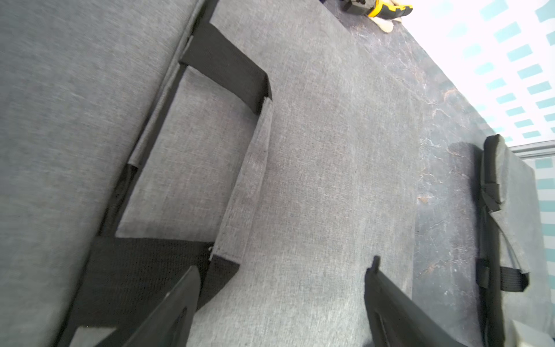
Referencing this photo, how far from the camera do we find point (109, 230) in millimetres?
105

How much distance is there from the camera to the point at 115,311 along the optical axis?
0.097 metres

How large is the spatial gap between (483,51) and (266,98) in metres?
0.542

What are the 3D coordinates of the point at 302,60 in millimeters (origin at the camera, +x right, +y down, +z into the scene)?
(22, -94, 179)

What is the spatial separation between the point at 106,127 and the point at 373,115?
0.237 meters

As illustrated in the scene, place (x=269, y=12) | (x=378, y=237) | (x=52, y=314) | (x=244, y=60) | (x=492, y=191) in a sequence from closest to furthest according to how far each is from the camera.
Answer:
(x=52, y=314) < (x=244, y=60) < (x=269, y=12) < (x=378, y=237) < (x=492, y=191)

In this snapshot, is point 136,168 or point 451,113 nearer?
point 136,168

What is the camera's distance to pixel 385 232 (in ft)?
0.674

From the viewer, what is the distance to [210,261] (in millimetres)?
117

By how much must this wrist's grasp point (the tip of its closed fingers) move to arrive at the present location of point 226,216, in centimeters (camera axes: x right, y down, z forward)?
(-3.3, -2.2, 2.7)

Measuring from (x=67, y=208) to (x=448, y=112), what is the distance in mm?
566

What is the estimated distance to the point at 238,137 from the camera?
5.58 inches

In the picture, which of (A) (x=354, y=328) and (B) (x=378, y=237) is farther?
(B) (x=378, y=237)

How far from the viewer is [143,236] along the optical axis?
111 mm

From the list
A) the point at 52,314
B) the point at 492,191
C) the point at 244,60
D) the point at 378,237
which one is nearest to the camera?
the point at 52,314

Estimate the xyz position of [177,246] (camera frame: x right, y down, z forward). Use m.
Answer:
(-0.058, 0.042, 0.112)

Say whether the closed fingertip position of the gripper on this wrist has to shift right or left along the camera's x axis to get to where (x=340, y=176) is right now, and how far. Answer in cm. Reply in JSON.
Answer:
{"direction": "right", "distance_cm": 5.6}

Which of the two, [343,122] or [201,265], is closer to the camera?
[201,265]

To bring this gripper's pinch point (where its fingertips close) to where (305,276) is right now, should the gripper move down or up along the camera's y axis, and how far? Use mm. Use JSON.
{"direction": "down", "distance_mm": 24}

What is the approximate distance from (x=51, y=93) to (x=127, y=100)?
0.032m

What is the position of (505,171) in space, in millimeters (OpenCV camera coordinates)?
(475, 4, 404)

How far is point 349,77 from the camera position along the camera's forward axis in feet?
0.679

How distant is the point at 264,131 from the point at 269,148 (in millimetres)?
13

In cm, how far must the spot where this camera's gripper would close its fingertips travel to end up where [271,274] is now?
4.2

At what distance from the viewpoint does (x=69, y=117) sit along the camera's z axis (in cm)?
10.2

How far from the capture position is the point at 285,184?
0.488 ft

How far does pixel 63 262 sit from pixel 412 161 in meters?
0.329
